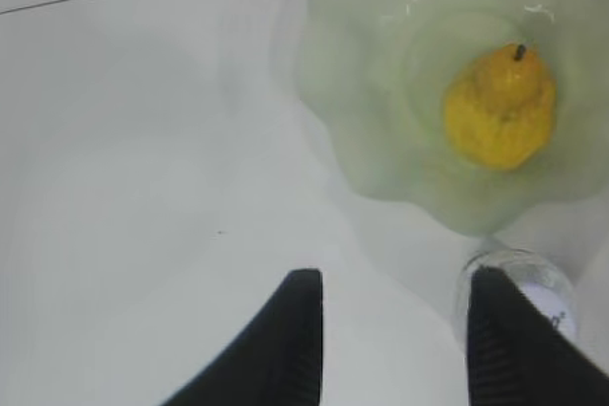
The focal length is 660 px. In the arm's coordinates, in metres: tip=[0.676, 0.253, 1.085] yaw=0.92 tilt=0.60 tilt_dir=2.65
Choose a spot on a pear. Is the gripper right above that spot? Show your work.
Pear: at (499, 106)
Going straight down, the gripper lands at: (439, 299)
Error right in the image ≈ 0.037 m
Error up in the image ≈ 0.105 m
Image right, in the arm's axes = (cos(yaw), sin(yaw)) = (cos(0.92), sin(0.92)) = (0.606, 0.796)
Image up, in the arm's axes = (-sin(yaw), cos(yaw)) = (-0.796, 0.606)
Move = error right × image right + error up × image up = 0.037 × (0.606, 0.796) + 0.105 × (-0.796, 0.606) = (-0.061, 0.093) m
New position = tip + move = (0.676, 0.253) + (-0.061, 0.093) = (0.615, 0.346) m
Length of the move = √((-0.061)² + 0.093²) = 0.111 m
Lined up (within 0.02 m)? 0.111 ≥ 0.02, so no
